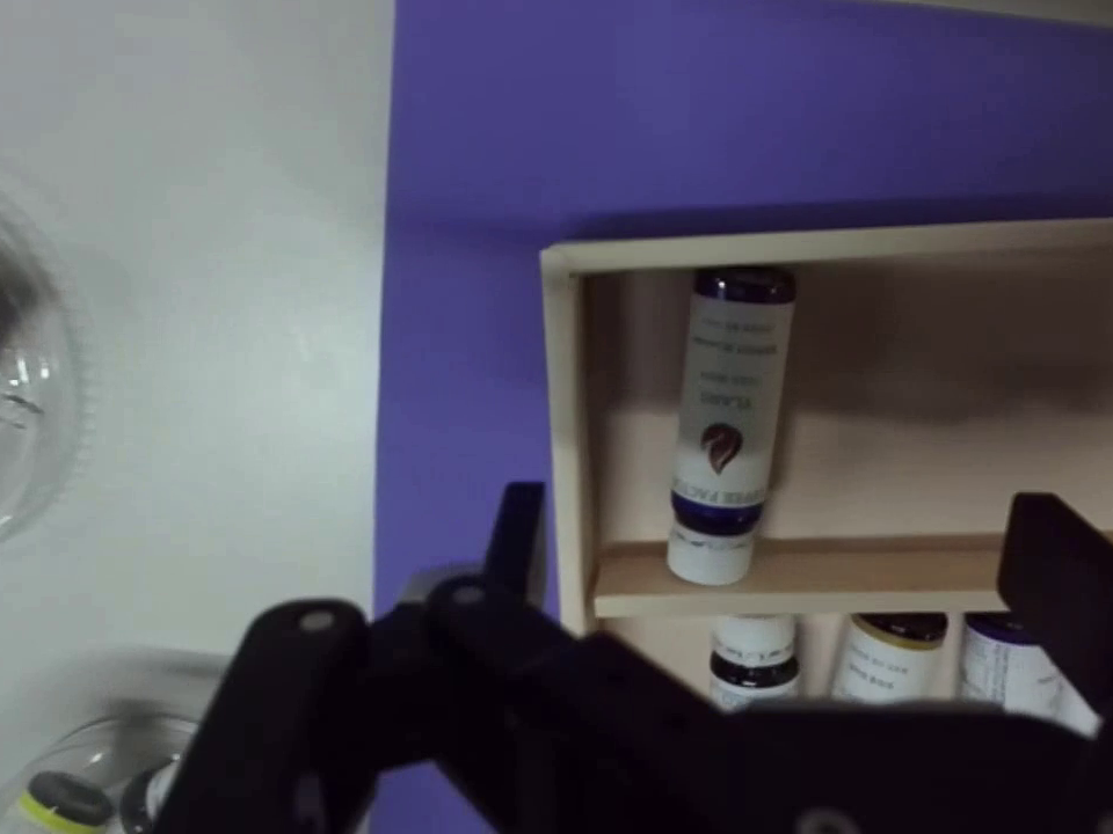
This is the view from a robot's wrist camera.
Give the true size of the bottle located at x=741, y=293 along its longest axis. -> 3.1 inches.
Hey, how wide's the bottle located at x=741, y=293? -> 0.9 inches.
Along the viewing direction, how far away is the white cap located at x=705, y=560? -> 8.4 inches.
